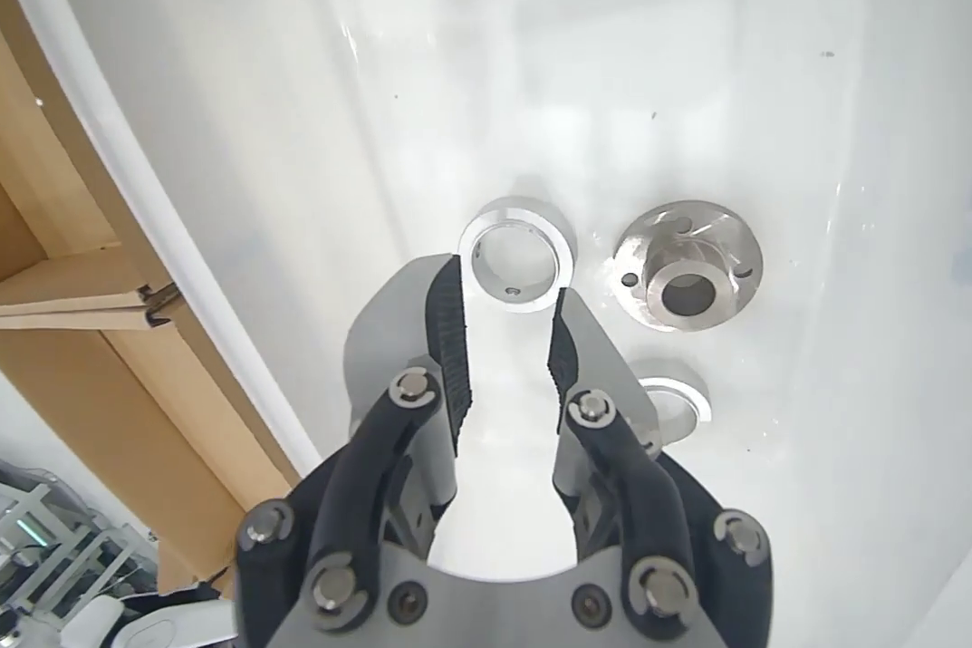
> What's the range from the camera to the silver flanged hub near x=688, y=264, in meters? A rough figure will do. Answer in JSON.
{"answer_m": 0.15}
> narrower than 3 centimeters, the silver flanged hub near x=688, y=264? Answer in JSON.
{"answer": false}
